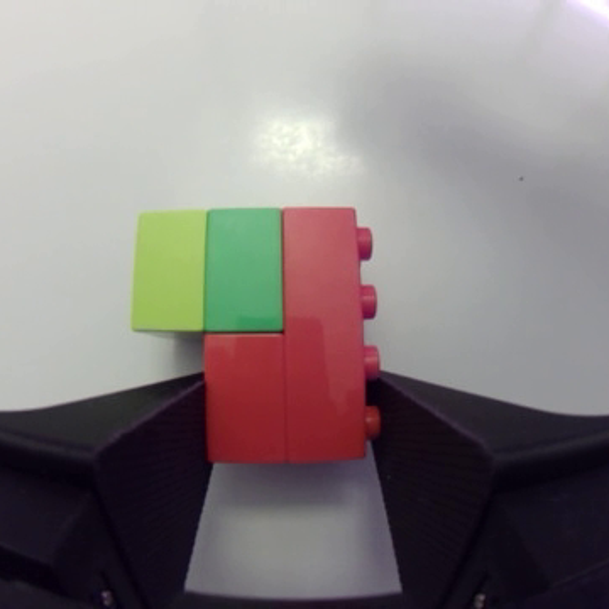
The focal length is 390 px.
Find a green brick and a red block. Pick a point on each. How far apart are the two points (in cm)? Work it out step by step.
Green brick: at (244, 269), depth ≈ 8.5 cm
Red block: at (244, 356), depth ≈ 8.1 cm
Gap in the image plane ≈ 1.9 cm
Depth gap = 8.5 − 8.1 = 0.4 cm
Distance = √(gap in the image plane² + depth gap²) = √(1.9² + 0.4²) = 1.9 cm
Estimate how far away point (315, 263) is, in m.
0.086
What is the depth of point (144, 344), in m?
0.125
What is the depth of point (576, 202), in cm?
13.4
